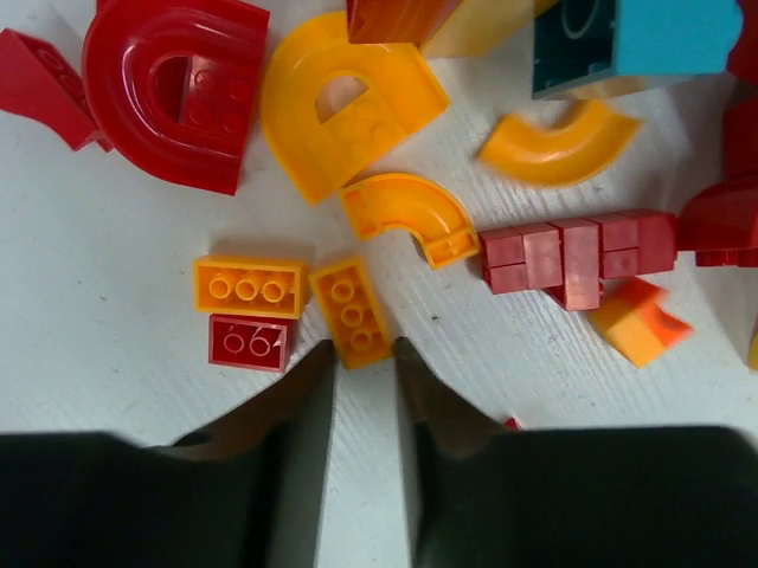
Tip to tip, the orange brick located at (352, 310) measures about 3 cm.
The orange brick located at (352, 310) is at a depth of 14 cm.
